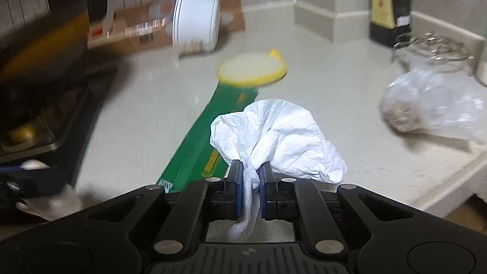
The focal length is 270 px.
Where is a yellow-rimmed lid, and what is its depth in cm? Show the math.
Location: (252, 70)
Edge pixels: (217, 74), (286, 65)
Size in the image = √((286 - 217)² + (74 - 65)²) = 70 px
Actual size ≈ 10.8 cm
Distance = focal length × actual size / size in the image = 270 × 10.8 / 70 = 41.7 cm
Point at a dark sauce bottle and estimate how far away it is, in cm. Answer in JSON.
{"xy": [389, 0], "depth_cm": 44.2}
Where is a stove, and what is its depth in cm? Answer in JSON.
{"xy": [26, 132], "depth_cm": 31.6}
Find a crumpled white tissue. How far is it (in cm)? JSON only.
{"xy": [279, 136], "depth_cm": 13.9}
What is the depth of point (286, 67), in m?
0.452
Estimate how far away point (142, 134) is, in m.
0.325
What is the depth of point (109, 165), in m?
0.276
